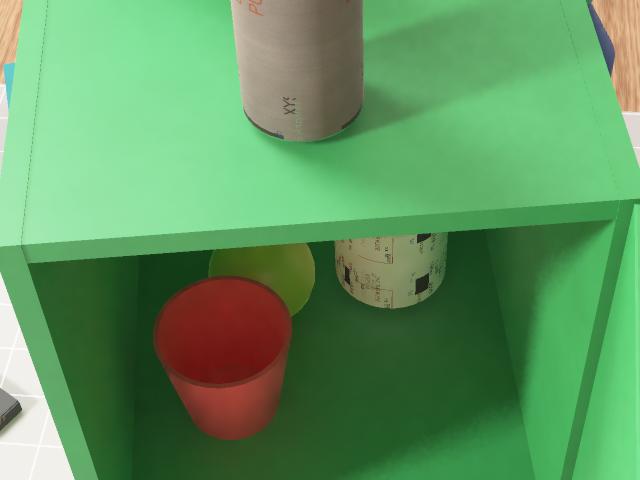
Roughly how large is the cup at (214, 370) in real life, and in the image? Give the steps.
Actual size ≈ 9.8 cm
Edge pixels: (203, 431), (233, 276)
Size in the image = √((233 - 203)² + (431 - 276)²) = 158 px
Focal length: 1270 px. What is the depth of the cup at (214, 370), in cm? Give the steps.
Distance from the camera = focal length × actual size / size in the image = 1270 × 9.8 / 158 = 78.8 cm
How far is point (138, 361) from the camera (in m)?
0.83
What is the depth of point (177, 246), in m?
0.52
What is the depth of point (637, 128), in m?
0.97
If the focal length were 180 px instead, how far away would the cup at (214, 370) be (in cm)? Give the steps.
Distance from the camera = focal length × actual size / size in the image = 180 × 9.8 / 158 = 11.2 cm
